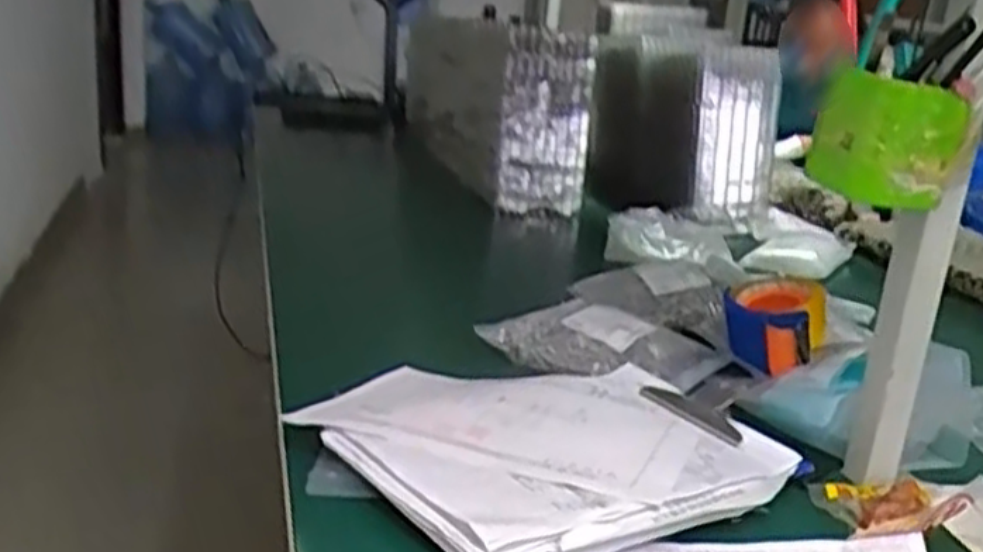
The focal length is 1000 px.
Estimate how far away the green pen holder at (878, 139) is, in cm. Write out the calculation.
Edges: (814, 124), (961, 158)
Real size: about 10.2 cm
Size in pixels = sqrt((961 - 814)^2 + (158 - 124)^2) = 151 px
Depth = focal length * real size / size in pixels = 1000 * 10.2 / 151 = 67.5 cm
